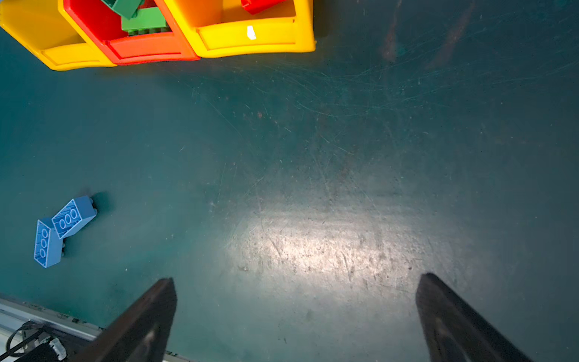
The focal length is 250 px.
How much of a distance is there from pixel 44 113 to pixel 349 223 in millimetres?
479

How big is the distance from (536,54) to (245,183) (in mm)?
263

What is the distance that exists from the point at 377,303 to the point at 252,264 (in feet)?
0.430

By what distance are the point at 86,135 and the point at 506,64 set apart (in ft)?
1.589

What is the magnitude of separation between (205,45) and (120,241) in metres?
0.284

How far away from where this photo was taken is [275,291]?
28.5cm

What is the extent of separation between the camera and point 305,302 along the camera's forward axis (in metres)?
0.274

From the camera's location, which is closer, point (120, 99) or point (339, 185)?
point (339, 185)

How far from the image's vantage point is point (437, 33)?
0.194m

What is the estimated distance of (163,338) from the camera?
3.72 inches

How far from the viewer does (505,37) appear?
0.180m

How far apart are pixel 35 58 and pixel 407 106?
534 mm

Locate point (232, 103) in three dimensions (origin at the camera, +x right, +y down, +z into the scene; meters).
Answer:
(-0.062, -0.080, 0.266)

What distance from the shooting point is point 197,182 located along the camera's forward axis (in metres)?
0.298

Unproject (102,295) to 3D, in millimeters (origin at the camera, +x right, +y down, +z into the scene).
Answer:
(-277, 156, 390)

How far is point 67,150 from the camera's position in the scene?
1.217ft

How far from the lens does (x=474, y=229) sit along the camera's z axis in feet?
0.692

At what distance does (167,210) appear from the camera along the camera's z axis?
1.052 ft

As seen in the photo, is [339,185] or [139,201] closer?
[339,185]

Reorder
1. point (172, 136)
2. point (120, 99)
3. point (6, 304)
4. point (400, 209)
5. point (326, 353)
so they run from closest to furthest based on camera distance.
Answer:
point (400, 209) → point (326, 353) → point (172, 136) → point (120, 99) → point (6, 304)

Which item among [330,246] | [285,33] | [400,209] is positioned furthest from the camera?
[330,246]

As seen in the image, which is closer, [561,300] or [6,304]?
[561,300]

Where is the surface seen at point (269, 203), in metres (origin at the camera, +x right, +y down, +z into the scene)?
(-0.021, 0.021, 0.270)
